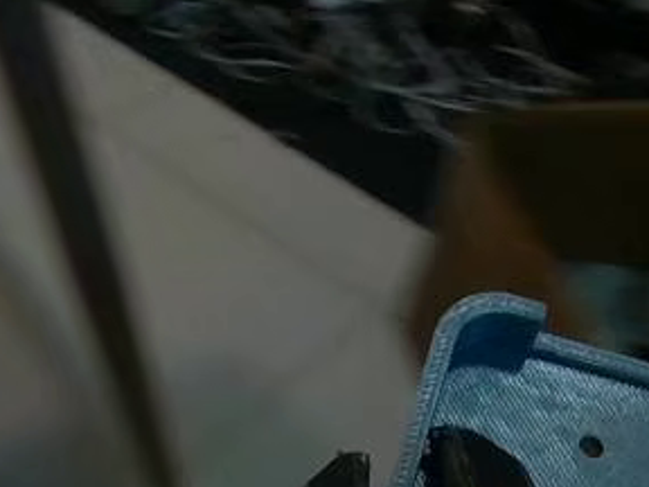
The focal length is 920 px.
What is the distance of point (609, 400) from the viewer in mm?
131

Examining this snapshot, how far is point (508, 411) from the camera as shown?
12.9 cm

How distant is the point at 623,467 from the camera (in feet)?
0.41

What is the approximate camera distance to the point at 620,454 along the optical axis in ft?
0.42

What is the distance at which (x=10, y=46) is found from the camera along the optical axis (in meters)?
0.54

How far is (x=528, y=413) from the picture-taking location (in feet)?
0.42

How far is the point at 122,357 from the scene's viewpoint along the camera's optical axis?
2.508ft

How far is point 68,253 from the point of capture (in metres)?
0.67

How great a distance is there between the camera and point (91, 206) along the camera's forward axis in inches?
25.54

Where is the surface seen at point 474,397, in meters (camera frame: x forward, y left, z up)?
(0.129, -0.021, -0.022)

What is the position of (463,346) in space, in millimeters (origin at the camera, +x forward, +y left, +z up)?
(130, -20, -15)
